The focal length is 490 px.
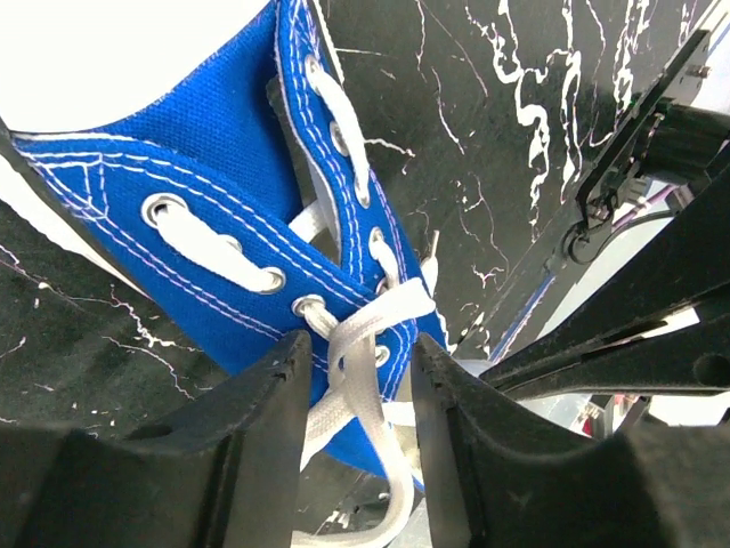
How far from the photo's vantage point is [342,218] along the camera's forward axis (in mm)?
132

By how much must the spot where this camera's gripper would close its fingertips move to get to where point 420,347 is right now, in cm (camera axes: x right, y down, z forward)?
(1.6, -0.1, -2.4)

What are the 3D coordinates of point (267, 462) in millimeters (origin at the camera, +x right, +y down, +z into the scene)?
(-17, 34, 88)

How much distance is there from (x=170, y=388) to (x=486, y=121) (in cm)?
19.4

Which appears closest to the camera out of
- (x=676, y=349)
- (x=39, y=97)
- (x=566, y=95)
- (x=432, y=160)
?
(x=39, y=97)

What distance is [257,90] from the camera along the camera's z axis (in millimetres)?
114

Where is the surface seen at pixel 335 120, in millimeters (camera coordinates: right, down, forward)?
(-7, -39, 125)

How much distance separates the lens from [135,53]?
91mm

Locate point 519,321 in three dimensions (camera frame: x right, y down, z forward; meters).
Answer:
(0.127, 0.039, 0.405)

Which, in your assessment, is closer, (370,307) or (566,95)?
(370,307)

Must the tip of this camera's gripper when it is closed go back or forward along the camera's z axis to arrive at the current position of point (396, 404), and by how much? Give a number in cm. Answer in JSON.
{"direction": "forward", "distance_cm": 1.9}

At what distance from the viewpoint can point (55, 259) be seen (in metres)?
0.136

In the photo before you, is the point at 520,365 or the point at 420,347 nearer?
the point at 420,347

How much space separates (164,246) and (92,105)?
1.28 inches

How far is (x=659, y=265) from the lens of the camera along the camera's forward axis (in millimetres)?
122

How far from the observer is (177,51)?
0.313 ft

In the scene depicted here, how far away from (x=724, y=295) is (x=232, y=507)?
11.5cm

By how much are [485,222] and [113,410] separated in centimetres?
21.8

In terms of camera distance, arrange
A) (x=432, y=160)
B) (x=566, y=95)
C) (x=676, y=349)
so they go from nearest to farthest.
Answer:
1. (x=676, y=349)
2. (x=432, y=160)
3. (x=566, y=95)

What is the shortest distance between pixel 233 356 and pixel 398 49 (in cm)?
13.2

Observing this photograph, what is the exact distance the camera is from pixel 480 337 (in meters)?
0.363

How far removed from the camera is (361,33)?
176 mm

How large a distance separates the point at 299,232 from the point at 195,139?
0.041m

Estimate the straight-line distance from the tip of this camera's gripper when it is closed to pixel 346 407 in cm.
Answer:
2.1

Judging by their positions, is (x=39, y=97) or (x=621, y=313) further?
(x=621, y=313)

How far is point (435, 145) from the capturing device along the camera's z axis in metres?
0.232

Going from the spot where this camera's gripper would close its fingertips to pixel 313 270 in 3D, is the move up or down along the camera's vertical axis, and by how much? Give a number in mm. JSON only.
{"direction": "up", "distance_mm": 20}
